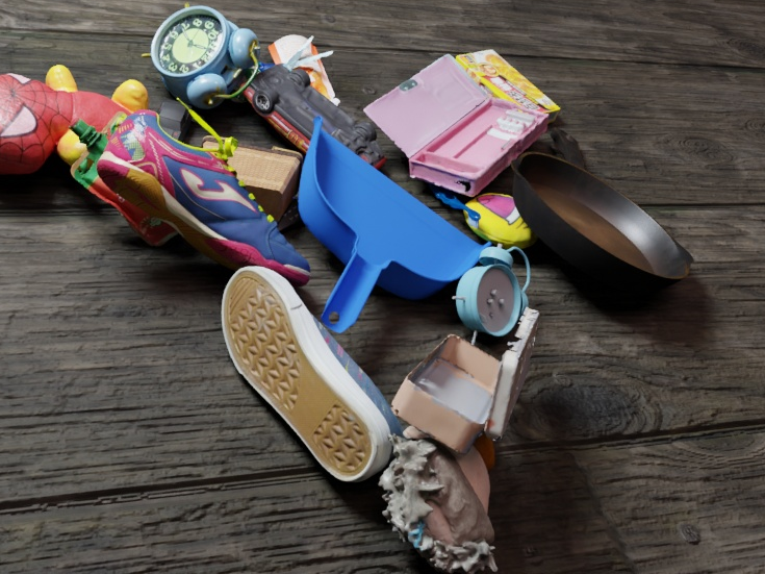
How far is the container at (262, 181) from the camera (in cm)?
104.2
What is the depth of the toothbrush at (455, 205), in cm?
112.1
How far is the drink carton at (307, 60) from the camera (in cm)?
126.1
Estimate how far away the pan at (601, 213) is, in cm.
116.4
